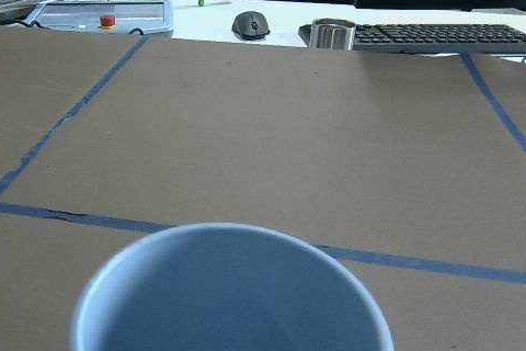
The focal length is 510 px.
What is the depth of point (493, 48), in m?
0.937
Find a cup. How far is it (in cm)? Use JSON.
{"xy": [220, 325], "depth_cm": 17.5}
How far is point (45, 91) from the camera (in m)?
0.522
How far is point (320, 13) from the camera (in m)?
1.197
